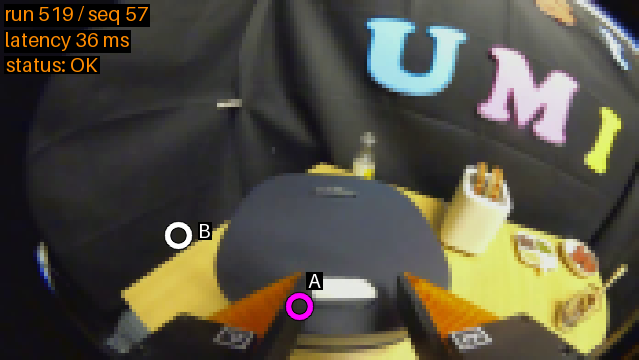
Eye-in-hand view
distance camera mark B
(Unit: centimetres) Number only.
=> 78.0
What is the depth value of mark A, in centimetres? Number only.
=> 11.2
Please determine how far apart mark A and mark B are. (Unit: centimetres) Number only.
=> 91.0
